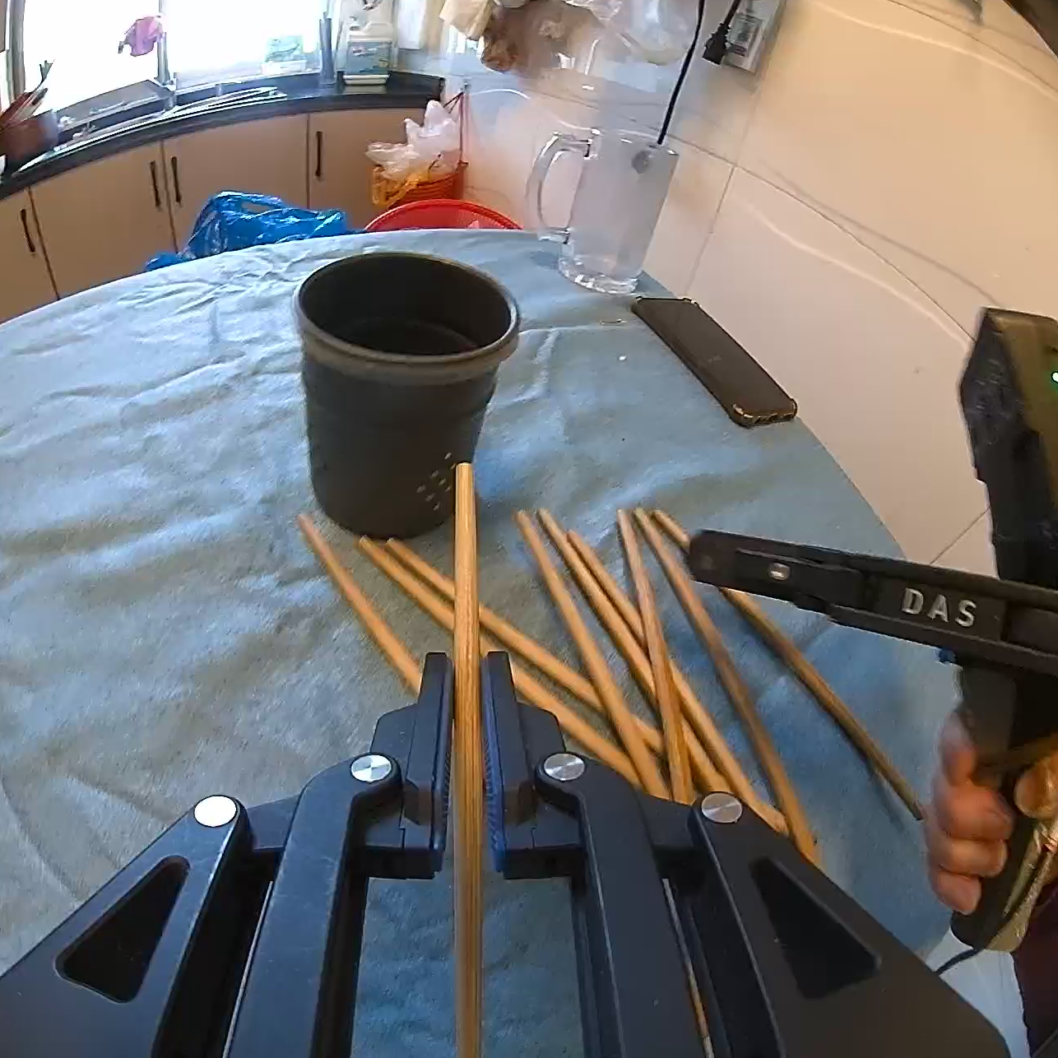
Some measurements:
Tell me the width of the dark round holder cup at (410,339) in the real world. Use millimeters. 69mm
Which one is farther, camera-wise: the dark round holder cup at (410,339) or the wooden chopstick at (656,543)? the wooden chopstick
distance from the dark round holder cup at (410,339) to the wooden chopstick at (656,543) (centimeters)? 15.6cm
